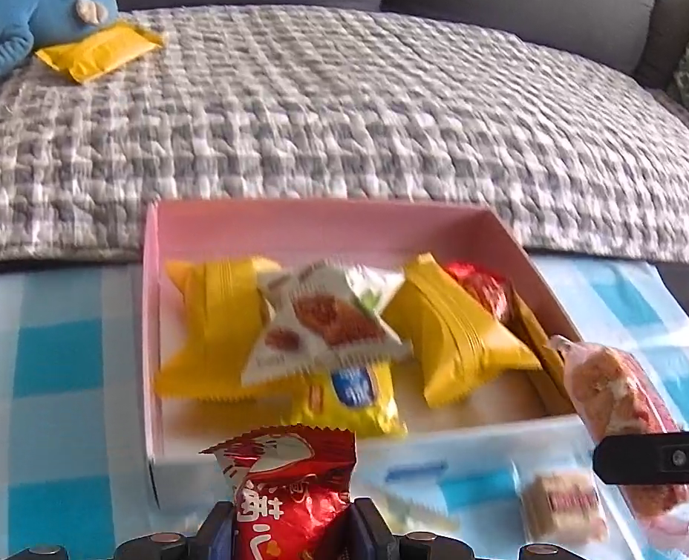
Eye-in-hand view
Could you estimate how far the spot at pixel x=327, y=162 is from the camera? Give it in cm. 41.9 cm
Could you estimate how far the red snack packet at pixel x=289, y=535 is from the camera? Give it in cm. 12.1 cm
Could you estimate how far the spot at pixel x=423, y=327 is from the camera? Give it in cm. 30.5 cm
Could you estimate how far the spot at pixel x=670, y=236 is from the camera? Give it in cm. 52.3 cm
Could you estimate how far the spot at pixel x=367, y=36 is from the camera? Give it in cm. 68.0 cm
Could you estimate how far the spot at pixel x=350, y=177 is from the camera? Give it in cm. 41.7 cm
